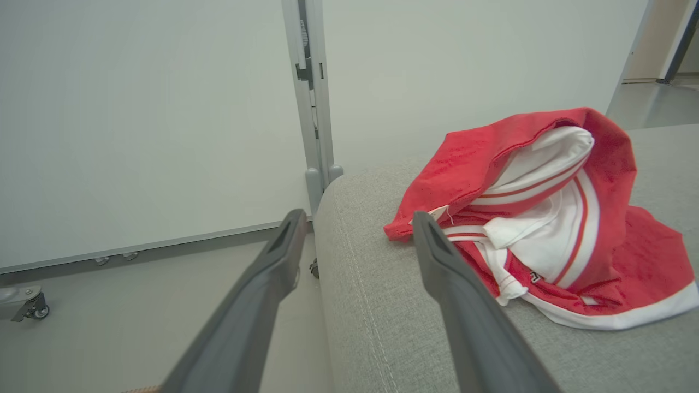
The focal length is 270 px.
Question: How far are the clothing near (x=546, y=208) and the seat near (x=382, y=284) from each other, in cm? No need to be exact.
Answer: 17

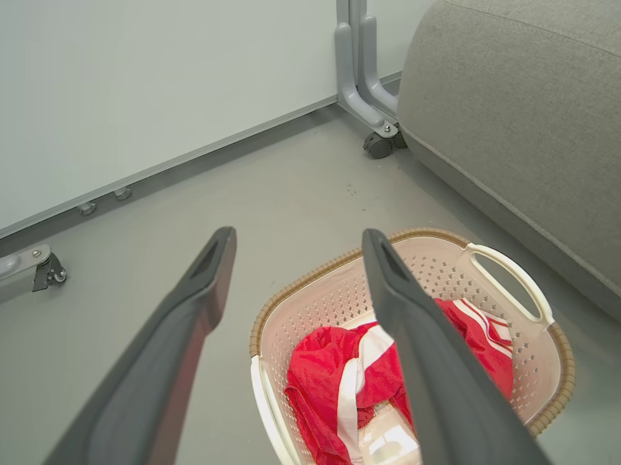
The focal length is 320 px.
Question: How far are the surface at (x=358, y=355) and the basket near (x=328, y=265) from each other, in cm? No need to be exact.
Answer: 12

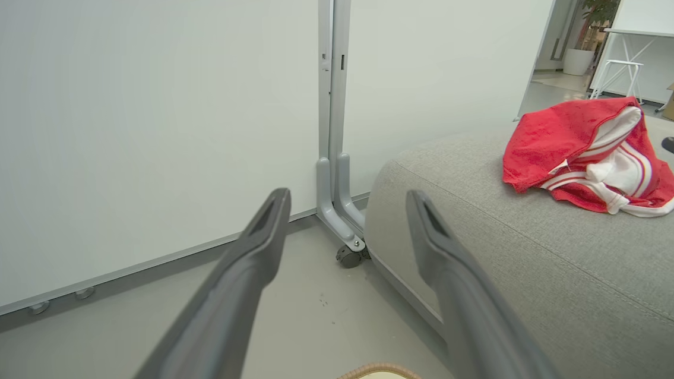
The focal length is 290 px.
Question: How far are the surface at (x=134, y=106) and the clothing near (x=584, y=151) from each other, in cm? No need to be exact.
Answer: 74

